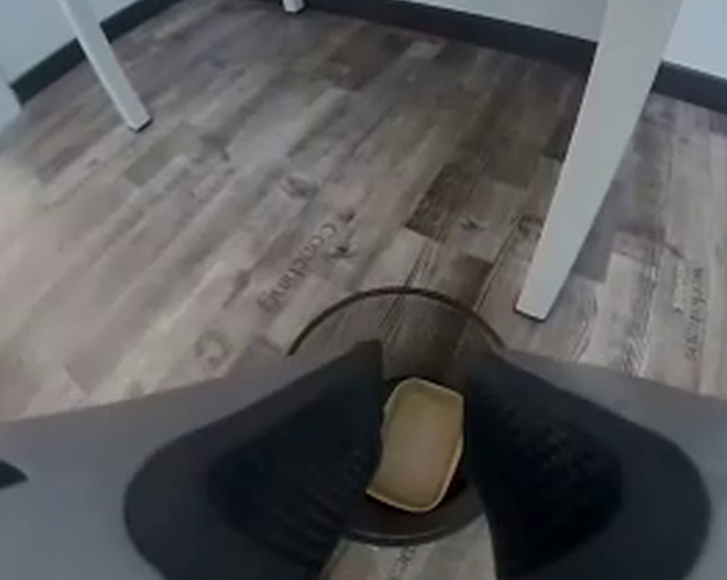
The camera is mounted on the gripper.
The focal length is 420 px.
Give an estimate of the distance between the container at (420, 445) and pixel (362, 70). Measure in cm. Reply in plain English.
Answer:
The segment joining the container at (420, 445) and pixel (362, 70) has a length of 101.7 centimetres.
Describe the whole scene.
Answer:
Two dark gripper fingers reach in from the bottom of the view, with a tan, rounded rectangular object between them and a dark circular rim around it. Beyond them is a wood-look floor with some printed lettering, several white legs, and pale walls with a dark baseboard.
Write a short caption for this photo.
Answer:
Tan tray-like object between dark gripper fingers
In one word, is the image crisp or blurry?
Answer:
Blurry
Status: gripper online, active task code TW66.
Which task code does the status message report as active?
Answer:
TW66
